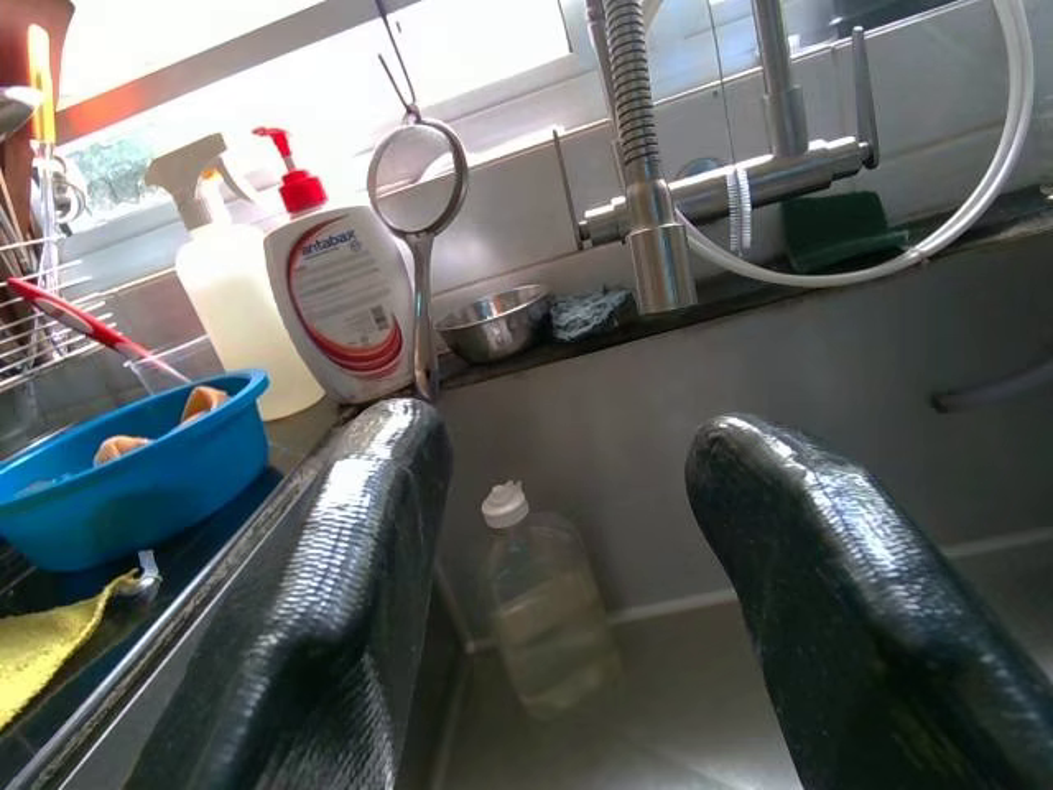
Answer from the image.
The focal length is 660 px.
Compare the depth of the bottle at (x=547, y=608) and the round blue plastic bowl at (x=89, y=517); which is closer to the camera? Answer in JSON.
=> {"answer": "round blue plastic bowl"}
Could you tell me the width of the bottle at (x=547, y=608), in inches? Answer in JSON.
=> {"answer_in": 3}
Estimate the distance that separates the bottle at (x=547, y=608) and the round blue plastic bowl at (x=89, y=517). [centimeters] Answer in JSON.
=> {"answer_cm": 27}
